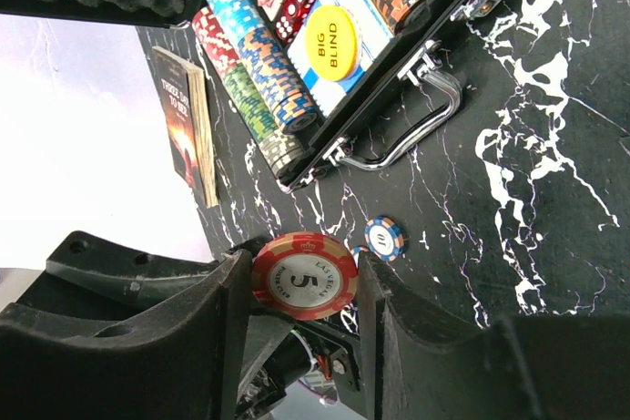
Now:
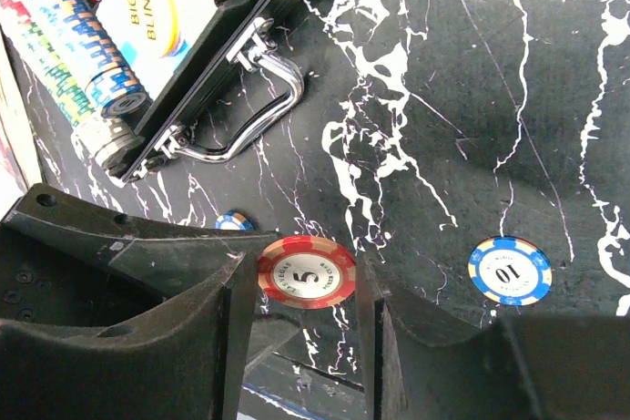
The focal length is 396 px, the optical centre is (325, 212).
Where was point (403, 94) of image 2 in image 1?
[562, 98]
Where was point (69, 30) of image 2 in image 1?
[266, 66]
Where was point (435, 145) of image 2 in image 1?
[596, 145]
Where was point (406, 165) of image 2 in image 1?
[562, 166]
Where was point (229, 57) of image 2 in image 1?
[400, 75]
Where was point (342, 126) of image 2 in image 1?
[497, 132]
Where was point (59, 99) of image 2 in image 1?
[250, 121]
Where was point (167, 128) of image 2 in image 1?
[335, 140]
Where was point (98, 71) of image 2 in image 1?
[285, 96]
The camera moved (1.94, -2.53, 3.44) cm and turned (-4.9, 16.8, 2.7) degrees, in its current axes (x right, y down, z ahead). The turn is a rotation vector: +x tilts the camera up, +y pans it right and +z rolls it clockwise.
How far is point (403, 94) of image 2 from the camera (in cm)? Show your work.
Match in image 1: (562, 98)
Lens distortion: small
With the camera's turn undone = (562, 98) rotated by (4.9, -16.8, -2.7) degrees = (423, 68)
Shift in y = 68 - 94 = -26 px
Pixels from centre = 68 - 212 = -144 px
Depth = (focal length * move down - pixels from centre * move ahead) / shift = (396 * (-2.53) - (-144) * 3.44) / (-26) = (-1001.88 - (-495.36)) / (-26) = -506.52 / (-26) = 19.5 cm
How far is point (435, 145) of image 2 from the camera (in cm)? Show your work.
Match in image 1: (596, 145)
Lens distortion: small
With the camera's turn undone = (596, 145) rotated by (4.9, -16.8, -2.7) degrees = (450, 112)
Shift in y = 112 - 145 = -33 px
Pixels from centre = 112 - 212 = -100 px
Depth = (focal length * move down - pixels from centre * move ahead) / shift = (396 * (-2.53) - (-100) * 3.44) / (-33) = (-1001.88 - (-344)) / (-33) = -657.88 / (-33) = 19.9 cm
